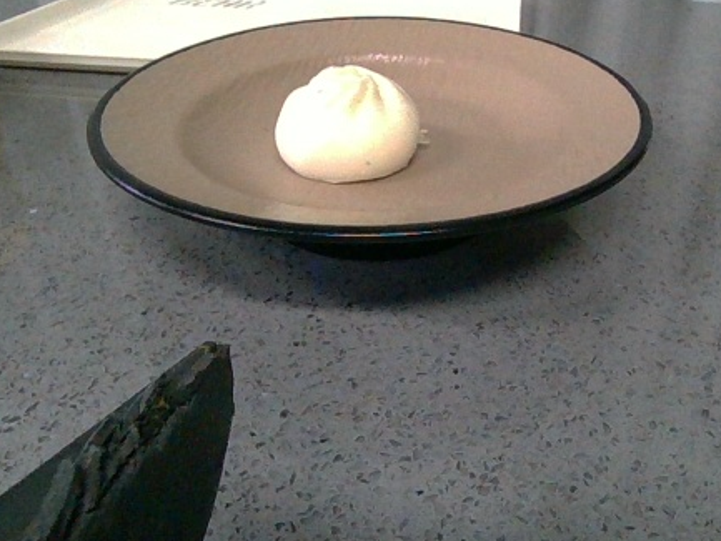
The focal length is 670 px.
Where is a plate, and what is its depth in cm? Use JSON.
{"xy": [535, 127], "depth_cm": 29.7}
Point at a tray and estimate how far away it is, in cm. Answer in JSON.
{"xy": [135, 19], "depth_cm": 55.5}
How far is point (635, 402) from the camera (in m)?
0.196
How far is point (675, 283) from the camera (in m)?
0.247
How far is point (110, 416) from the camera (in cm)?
8.0
